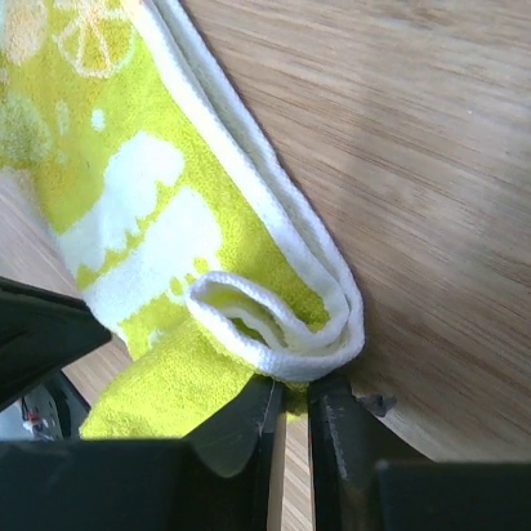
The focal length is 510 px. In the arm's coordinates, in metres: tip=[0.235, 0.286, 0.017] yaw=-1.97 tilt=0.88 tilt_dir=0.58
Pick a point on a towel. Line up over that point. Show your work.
Towel: at (101, 102)
Spot straight below the gripper: (312, 362)
Error right in the picture ≈ -0.081 m
Error up in the picture ≈ 0.071 m
Picture right, in the arm's axes = (cos(yaw), sin(yaw)) = (cos(-1.97), sin(-1.97)) = (-0.389, -0.921)
Picture up, in the arm's axes = (-sin(yaw), cos(yaw)) = (0.921, -0.389)
Move = error right * picture right + error up * picture up = -0.081 * (-0.389, -0.921) + 0.071 * (0.921, -0.389) = (0.097, 0.047) m
Goal = tip + move = (0.235, 0.286) + (0.097, 0.047) = (0.332, 0.333) m
Distance to move = sqrt(0.097^2 + 0.047^2) = 0.108 m
Lined up before moving (within 0.02 m)? 0.108 >= 0.02, so no
